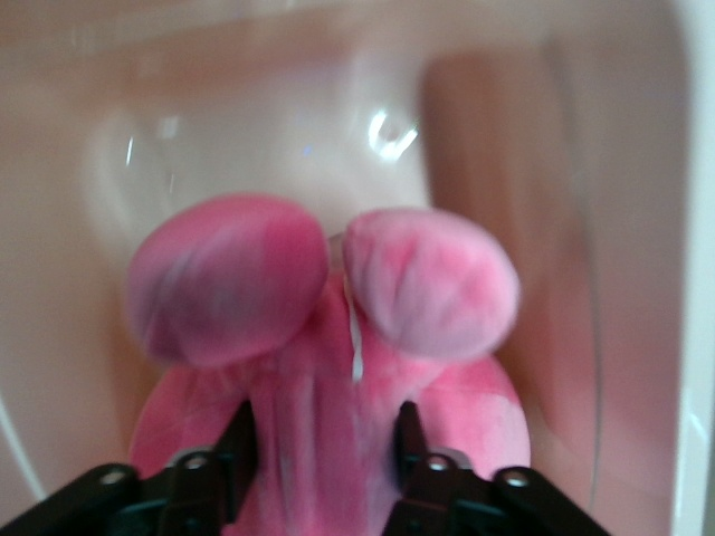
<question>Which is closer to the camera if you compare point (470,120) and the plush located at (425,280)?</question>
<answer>The plush located at (425,280).</answer>
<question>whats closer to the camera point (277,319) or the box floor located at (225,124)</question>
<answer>Point (277,319).</answer>
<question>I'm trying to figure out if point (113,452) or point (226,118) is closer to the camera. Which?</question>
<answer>Point (226,118).</answer>
